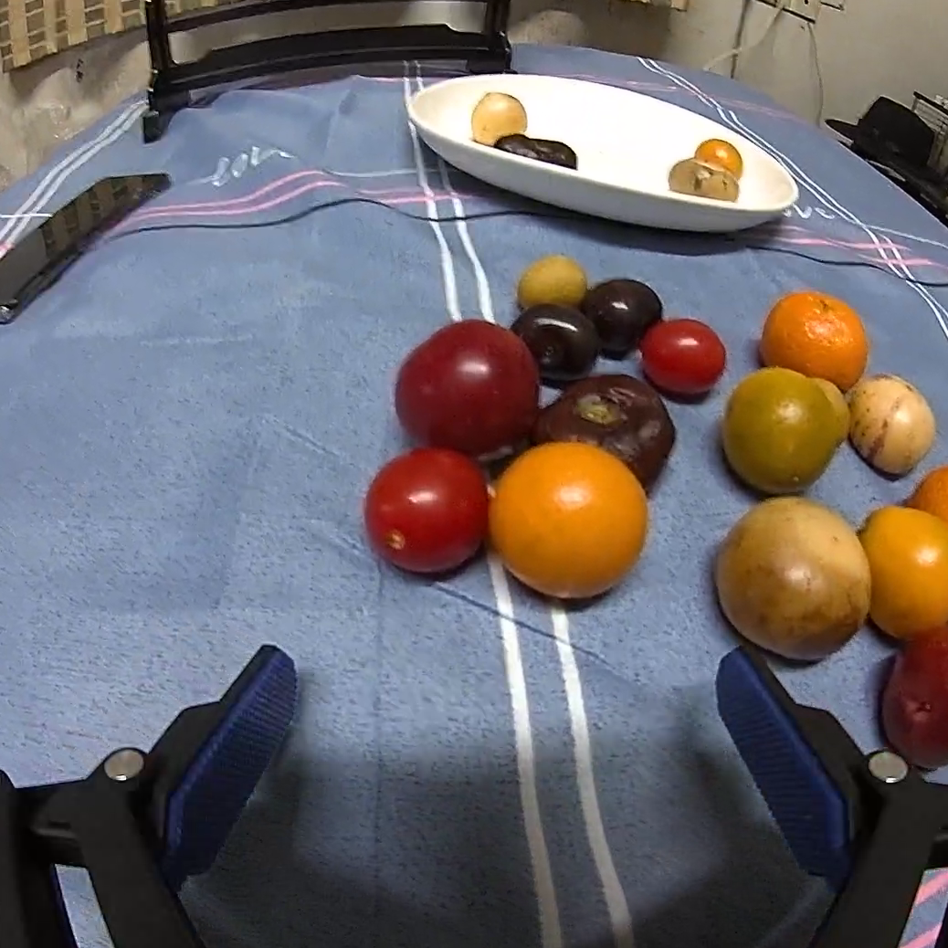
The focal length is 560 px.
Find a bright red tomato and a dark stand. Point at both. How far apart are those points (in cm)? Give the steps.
Bright red tomato: pixel (425, 510), depth ≈ 12.7 cm
Dark stand: pixel (481, 47), depth ≈ 43.5 cm
Offset in the image plane ≈ 45.3 cm
Depth offset = 43.5 - 12.7 = 30.8 cm
Distance = √(offset in the image plane² + depth offset²) = √(45.3² + 30.8²) = 54.8 cm
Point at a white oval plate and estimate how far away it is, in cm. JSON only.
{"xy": [628, 139], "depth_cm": 35.5}
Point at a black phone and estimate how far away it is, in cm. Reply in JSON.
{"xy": [75, 229], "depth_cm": 23.4}
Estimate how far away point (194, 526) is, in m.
0.14
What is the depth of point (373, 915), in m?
0.09
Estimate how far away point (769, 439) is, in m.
0.15
